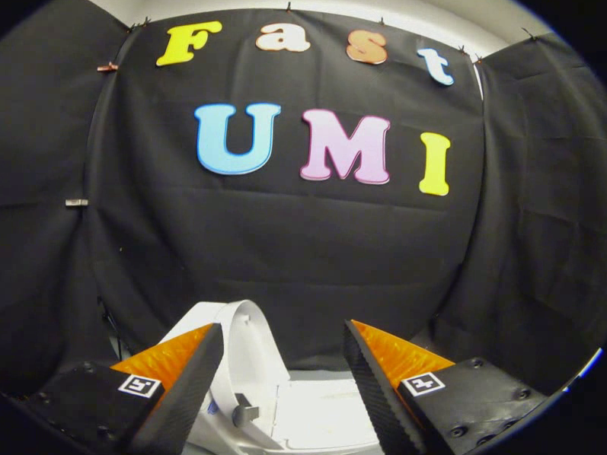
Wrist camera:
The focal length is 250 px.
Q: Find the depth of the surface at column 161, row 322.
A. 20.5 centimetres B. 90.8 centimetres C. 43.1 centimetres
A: B
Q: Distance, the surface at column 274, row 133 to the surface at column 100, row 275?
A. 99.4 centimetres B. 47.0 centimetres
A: A
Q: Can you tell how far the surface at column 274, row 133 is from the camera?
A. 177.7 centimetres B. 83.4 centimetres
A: B
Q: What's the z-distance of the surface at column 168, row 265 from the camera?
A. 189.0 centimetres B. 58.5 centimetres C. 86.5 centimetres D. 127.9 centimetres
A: C
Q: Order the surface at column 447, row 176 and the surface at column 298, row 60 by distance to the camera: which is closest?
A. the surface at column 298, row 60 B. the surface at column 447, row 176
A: A
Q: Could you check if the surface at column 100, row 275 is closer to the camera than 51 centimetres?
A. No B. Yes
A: A
